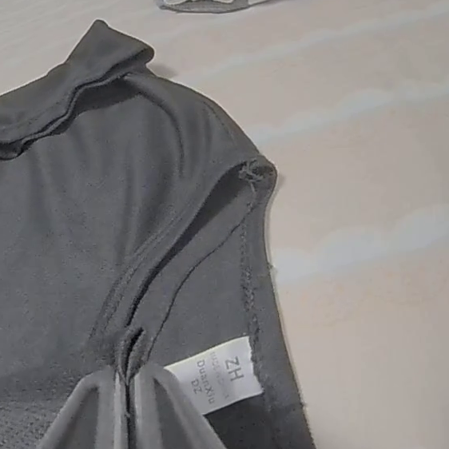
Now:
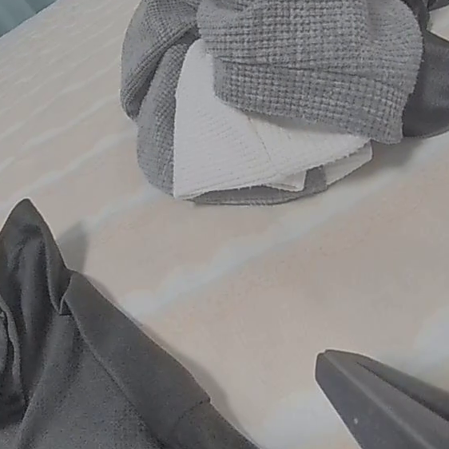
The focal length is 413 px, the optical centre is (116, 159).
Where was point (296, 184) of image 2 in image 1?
out of view
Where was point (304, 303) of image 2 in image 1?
[212, 42]
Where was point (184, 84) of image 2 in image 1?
out of view
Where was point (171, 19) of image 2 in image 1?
out of view
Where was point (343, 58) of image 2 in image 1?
out of view
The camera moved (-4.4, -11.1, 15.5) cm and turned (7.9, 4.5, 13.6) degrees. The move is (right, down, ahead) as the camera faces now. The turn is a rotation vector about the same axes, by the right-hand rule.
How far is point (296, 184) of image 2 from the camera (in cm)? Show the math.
Same point in image 1: out of view, so can't triangulate
Estimated depth ≈ 17.4 cm
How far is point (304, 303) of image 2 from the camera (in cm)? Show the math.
Same point in image 1: (212, 42)
Lens distortion: too large to triangulate
Estimated depth ≈ 14.6 cm
